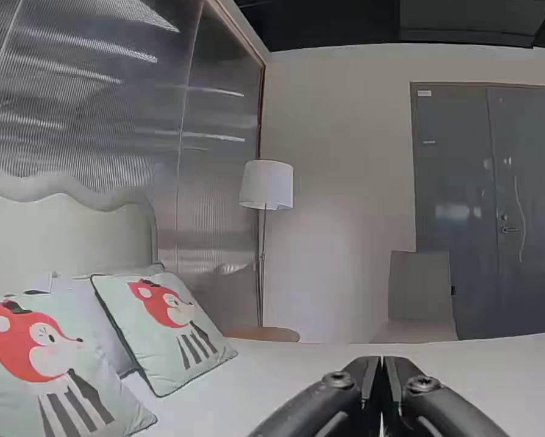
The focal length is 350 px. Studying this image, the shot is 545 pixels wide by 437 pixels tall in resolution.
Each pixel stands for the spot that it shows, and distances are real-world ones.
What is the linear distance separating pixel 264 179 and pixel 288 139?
0.927 metres

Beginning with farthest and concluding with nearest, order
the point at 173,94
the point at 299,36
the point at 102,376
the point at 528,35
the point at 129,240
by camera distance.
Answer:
the point at 299,36 > the point at 528,35 > the point at 173,94 > the point at 129,240 > the point at 102,376

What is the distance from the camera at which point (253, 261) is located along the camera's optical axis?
295.5cm

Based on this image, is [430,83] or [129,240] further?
[430,83]

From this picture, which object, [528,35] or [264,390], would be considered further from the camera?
[528,35]

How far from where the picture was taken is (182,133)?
81.56 inches

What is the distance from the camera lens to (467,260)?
2514 mm

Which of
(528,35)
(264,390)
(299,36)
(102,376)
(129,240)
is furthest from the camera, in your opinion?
(299,36)

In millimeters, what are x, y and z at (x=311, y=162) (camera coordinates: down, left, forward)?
(-491, -327, 2998)

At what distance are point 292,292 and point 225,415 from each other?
7.140ft

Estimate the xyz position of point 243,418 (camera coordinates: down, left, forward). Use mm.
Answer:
(471, 99, 756)

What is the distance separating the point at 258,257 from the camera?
3.064 metres

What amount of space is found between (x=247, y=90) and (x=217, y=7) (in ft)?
2.671

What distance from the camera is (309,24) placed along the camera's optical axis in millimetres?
3142

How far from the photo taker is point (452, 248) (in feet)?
8.419

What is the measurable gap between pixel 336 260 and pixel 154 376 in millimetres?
2134

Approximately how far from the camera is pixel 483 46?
254.9 centimetres

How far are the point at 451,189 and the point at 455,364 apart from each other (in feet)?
6.710

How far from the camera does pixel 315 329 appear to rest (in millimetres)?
2851

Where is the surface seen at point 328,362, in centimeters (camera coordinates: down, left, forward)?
(48.7, -16.8, 110.6)

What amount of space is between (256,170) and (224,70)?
2.903 ft

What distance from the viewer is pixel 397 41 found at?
2.824 metres

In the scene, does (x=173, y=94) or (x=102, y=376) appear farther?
(x=173, y=94)
